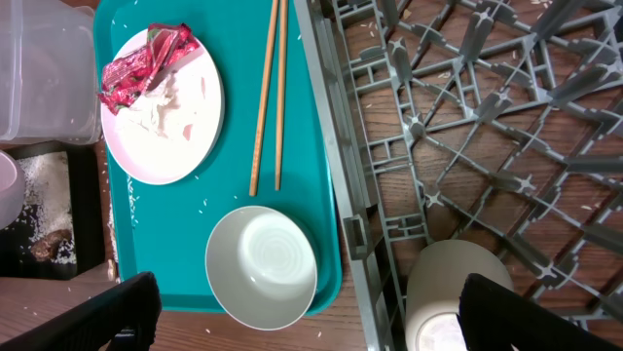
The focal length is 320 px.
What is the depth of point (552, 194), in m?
0.241
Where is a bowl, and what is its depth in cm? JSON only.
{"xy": [260, 259], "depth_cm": 34.5}
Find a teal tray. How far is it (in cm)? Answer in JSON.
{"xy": [163, 235], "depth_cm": 40.1}
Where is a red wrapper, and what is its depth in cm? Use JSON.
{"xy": [128, 74], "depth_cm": 36.4}
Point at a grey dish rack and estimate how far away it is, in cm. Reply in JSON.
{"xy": [594, 73], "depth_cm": 17.7}
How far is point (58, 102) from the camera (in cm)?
38.5
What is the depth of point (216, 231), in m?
0.319
